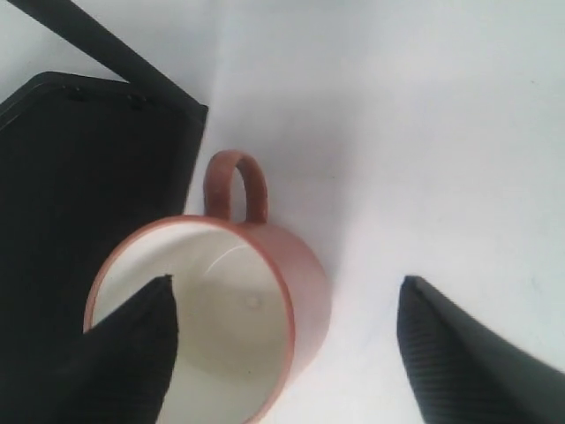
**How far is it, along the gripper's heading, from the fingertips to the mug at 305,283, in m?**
0.057

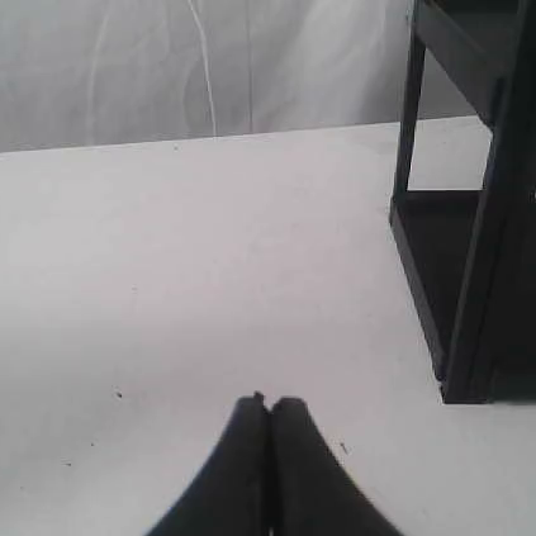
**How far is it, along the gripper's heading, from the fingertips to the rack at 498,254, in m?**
0.184

